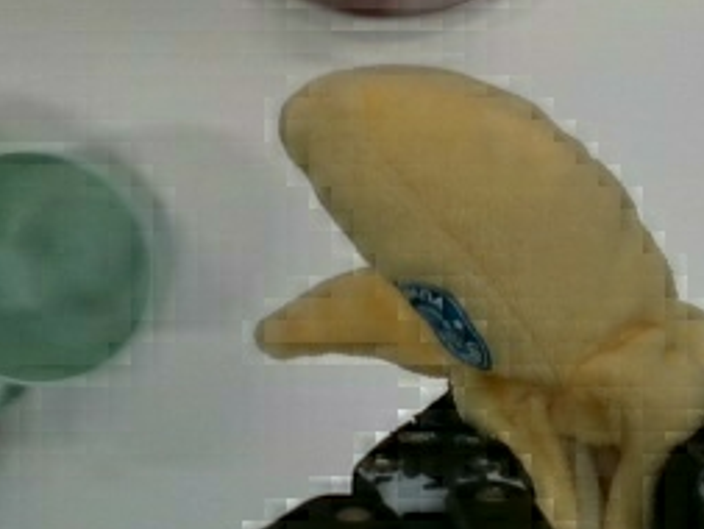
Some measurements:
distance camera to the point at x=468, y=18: 52.2 centimeters
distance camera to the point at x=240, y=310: 52.9 centimeters
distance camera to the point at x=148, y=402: 53.4 centimeters
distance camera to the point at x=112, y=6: 53.6 centimeters
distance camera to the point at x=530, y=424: 13.7 centimeters
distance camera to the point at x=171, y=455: 53.0 centimeters
